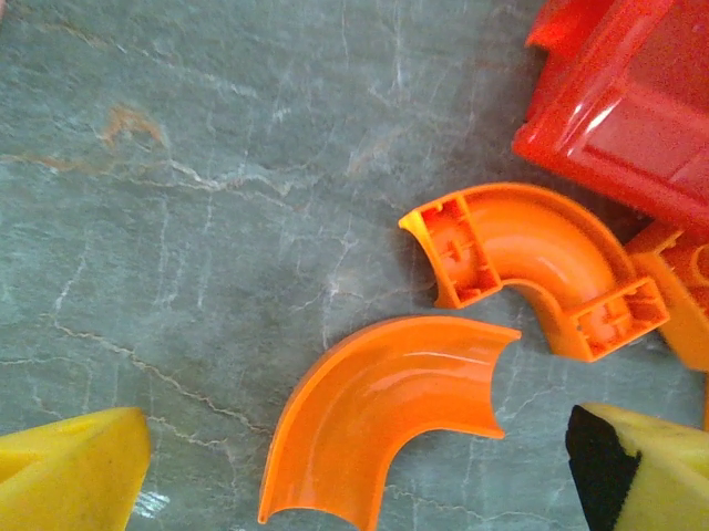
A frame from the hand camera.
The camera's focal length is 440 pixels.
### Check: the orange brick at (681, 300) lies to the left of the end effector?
No

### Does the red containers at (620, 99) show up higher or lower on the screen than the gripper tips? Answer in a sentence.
In the camera image, the red containers at (620, 99) appears higher than the gripper tips.

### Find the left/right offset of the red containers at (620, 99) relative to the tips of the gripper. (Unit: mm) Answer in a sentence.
Lining my fingers up with the red containers at (620, 99) takes a sideways move of 68 mm right.

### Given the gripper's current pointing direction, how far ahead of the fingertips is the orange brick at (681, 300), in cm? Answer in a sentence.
The remaining forward travel before the fingers are even with the orange brick at (681, 300) is 4.7 cm.

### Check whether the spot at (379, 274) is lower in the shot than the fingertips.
No.

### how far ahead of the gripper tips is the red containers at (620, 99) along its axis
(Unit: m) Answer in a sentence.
The approach depth from the fingertips to the red containers at (620, 99) is about 0.050 m.

